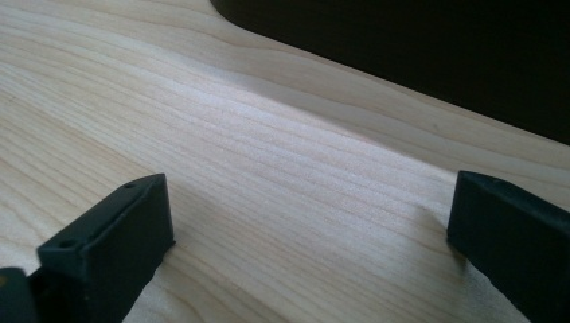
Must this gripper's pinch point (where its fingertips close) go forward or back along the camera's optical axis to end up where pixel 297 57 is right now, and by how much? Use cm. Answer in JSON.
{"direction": "forward", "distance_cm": 2.1}

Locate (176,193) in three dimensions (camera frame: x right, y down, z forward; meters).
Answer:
(-0.038, 0.011, 0.103)

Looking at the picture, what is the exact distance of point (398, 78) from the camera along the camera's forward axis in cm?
12.3

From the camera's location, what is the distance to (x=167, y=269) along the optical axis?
91 mm

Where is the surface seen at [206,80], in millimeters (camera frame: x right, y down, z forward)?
(-34, -35, 127)

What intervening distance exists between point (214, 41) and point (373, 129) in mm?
85

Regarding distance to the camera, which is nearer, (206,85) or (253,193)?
(253,193)

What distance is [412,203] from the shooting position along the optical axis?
10.1 centimetres

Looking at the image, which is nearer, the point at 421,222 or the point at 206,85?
the point at 421,222

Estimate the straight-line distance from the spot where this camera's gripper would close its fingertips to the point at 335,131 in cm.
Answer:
2.2

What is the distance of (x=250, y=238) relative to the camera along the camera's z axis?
9.6cm

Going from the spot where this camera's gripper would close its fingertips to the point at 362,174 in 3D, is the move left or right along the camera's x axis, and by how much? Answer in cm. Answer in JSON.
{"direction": "right", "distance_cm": 1.9}

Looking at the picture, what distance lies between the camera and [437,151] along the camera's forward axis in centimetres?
11.0

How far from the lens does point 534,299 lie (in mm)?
61

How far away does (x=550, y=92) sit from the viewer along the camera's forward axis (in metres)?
0.097

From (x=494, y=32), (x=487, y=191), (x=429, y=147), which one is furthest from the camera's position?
(x=429, y=147)

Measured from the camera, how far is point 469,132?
11.4 centimetres

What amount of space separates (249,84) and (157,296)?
0.086 metres

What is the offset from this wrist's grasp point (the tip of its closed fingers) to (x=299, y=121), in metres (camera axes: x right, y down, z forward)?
(-0.003, -0.022, 0.004)

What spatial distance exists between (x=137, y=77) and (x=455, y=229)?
13.5cm

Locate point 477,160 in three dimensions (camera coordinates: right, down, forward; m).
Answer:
(0.072, 0.000, 0.109)

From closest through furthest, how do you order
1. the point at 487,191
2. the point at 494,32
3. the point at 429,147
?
the point at 487,191 → the point at 494,32 → the point at 429,147

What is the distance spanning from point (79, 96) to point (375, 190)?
0.126m

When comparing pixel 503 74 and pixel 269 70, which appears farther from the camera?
pixel 269 70

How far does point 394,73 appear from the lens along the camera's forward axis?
0.121 m

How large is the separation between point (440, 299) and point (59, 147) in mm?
143

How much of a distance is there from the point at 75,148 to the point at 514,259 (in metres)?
0.142
